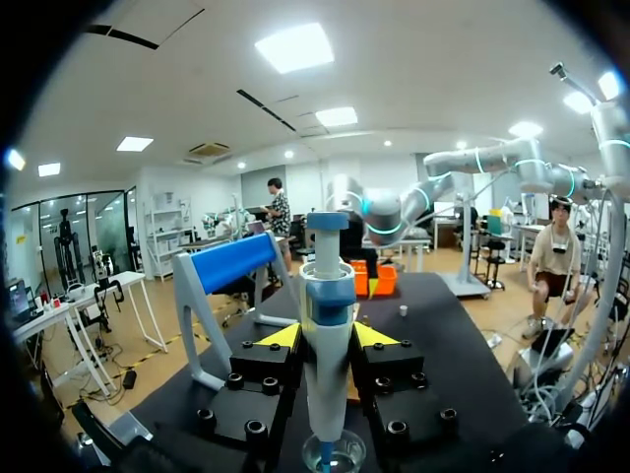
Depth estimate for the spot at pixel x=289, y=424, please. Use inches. 9.5
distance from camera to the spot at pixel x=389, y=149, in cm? 470.6
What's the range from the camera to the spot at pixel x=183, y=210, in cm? 426.1
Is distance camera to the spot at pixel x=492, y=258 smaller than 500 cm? yes
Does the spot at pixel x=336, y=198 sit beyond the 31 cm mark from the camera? yes
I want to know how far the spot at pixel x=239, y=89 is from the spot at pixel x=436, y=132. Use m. 3.578
